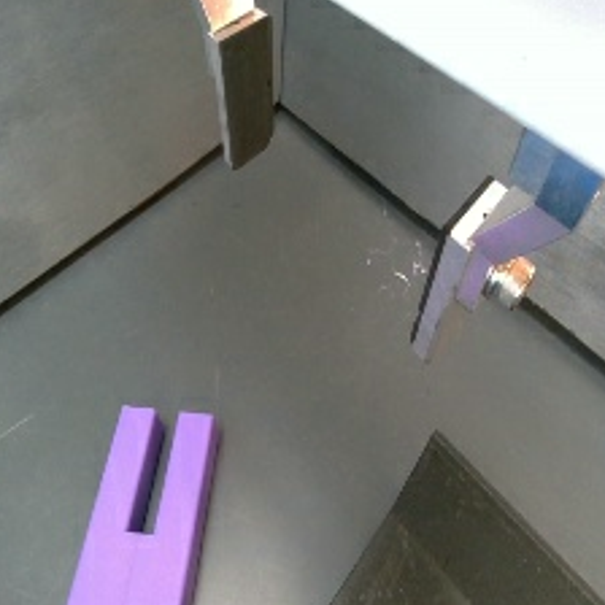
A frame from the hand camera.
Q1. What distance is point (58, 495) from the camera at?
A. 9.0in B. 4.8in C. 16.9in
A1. A.

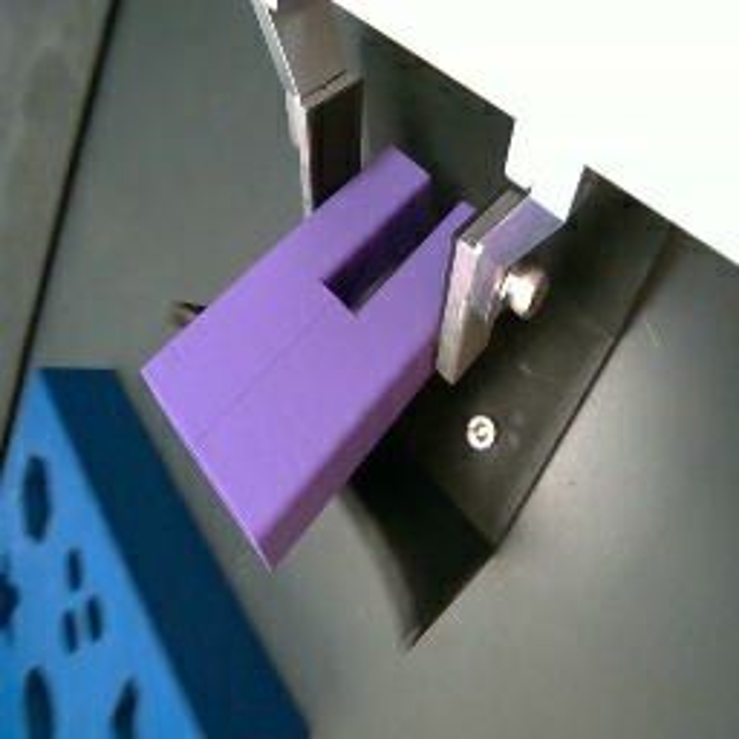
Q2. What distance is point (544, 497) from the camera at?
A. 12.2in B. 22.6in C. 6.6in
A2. C.

